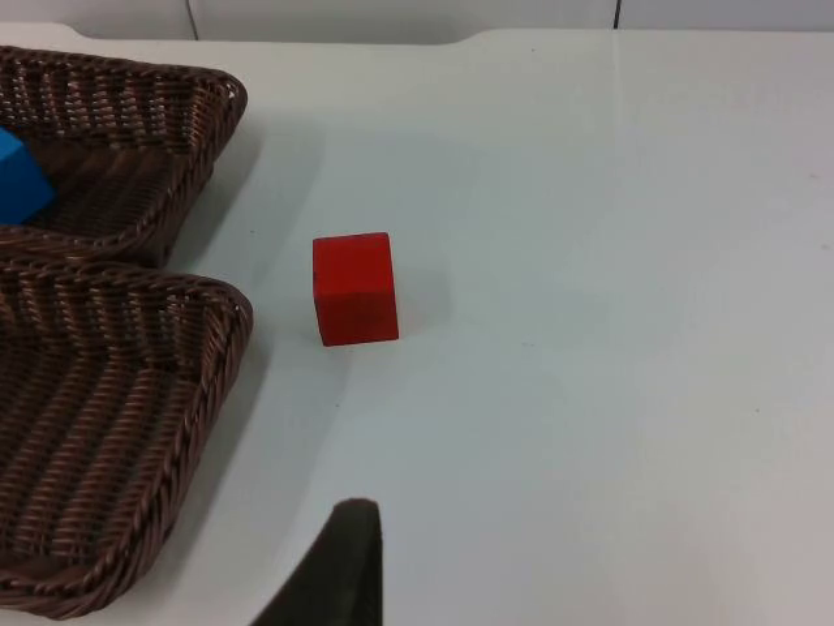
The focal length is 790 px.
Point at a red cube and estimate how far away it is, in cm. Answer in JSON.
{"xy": [355, 287], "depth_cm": 46.4}
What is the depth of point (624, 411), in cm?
45.5
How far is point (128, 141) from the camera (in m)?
0.617
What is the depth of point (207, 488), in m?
0.437
